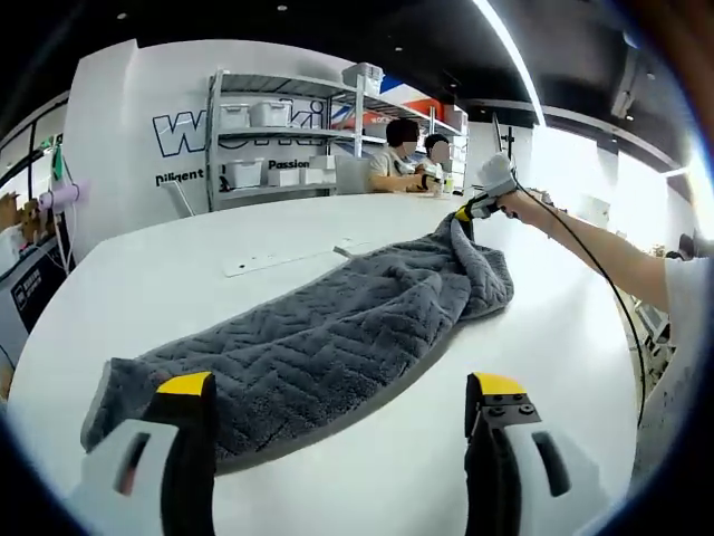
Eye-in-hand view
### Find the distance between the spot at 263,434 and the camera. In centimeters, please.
10.5cm

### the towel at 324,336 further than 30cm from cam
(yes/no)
no

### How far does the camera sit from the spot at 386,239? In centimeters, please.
52.1cm

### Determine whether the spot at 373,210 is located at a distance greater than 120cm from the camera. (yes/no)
no

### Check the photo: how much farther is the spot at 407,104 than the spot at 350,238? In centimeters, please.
268.2cm

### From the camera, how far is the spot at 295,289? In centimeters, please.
28.8cm

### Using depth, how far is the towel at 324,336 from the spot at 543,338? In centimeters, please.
26.2cm

